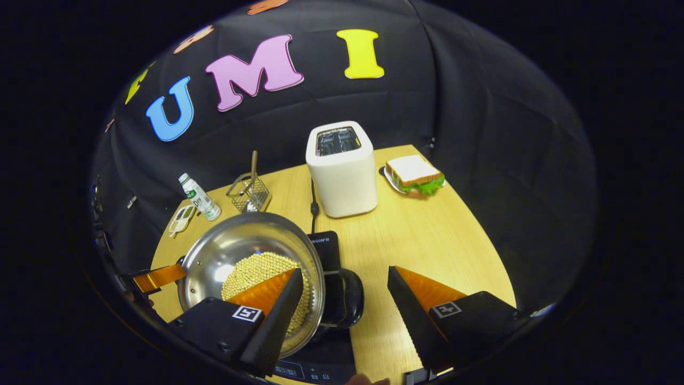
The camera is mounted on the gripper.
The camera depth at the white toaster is 29 cm.
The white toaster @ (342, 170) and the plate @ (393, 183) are 18 cm apart.
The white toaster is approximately 12 cm in width.
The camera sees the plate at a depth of 42 cm.
